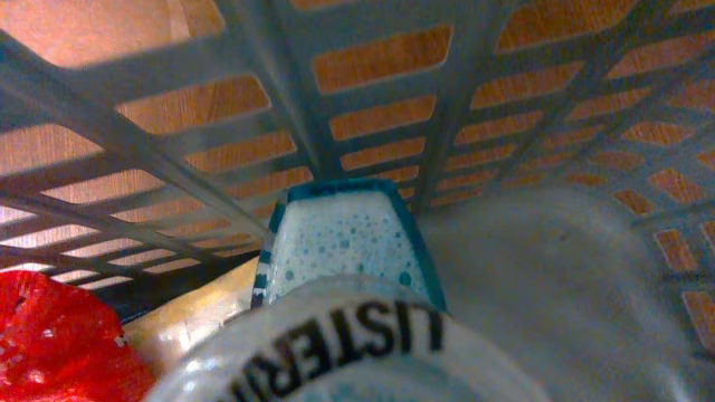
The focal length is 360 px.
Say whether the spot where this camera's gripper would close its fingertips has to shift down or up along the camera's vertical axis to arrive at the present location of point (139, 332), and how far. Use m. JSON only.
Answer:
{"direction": "down", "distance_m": 0.026}

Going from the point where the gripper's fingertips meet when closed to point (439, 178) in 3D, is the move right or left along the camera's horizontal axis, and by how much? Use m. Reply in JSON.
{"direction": "right", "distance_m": 0.032}

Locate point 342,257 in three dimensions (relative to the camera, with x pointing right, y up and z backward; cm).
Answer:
(-0.4, -1.2, -7.9)

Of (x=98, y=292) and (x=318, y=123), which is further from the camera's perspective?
(x=98, y=292)

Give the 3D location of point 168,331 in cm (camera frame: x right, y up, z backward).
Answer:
(-8.6, -5.8, -16.3)

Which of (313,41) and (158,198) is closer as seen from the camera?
(313,41)

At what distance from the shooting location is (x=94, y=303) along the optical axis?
6.15 inches

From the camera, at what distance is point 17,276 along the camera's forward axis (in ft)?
0.454

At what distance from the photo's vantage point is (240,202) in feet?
0.391

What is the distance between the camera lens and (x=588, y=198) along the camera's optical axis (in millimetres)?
185

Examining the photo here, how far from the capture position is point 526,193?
0.187 meters

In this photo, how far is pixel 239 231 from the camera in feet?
0.486

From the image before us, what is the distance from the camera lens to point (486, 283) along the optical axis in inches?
7.41

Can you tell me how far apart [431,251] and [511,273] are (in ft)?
0.137

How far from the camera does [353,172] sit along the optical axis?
11.5cm

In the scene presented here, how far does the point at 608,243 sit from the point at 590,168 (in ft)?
0.145

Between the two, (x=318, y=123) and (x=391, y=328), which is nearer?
(x=391, y=328)

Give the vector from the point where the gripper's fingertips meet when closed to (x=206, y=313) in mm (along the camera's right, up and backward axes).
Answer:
(-67, -16, -65)

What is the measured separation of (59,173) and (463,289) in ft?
0.562

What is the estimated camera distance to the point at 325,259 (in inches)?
3.10

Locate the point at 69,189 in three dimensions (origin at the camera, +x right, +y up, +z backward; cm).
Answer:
(-7.2, 0.3, -8.9)

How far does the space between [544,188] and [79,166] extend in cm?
19.0

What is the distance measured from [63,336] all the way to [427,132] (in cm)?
16.1

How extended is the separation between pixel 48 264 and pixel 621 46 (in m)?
0.194

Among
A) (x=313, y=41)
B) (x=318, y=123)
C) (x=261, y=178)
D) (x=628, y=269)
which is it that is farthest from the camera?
(x=628, y=269)

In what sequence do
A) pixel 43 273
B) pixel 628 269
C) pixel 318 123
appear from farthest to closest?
pixel 628 269 > pixel 43 273 > pixel 318 123

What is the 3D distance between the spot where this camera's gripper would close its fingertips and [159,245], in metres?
0.093
